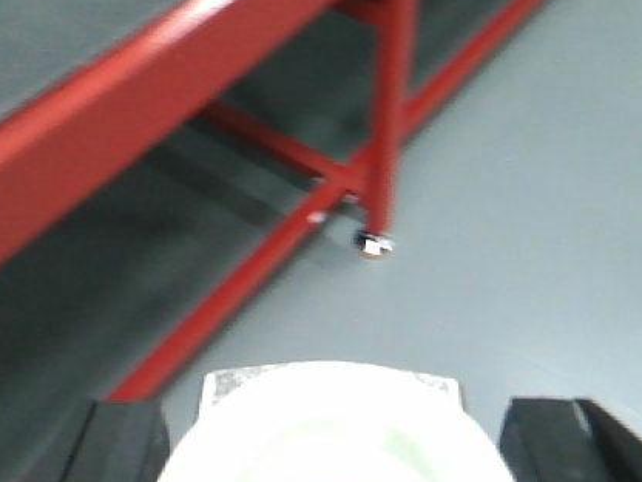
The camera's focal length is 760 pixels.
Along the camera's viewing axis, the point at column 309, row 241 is 150cm out.
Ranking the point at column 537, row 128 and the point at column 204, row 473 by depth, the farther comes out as the point at column 537, row 128.
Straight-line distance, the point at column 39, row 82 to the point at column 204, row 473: 65cm.
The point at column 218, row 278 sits 143cm from the camera.
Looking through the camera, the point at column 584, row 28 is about 191cm away.
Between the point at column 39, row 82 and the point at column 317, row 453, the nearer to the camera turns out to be the point at column 317, row 453.
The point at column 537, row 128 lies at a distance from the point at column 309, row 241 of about 59cm.
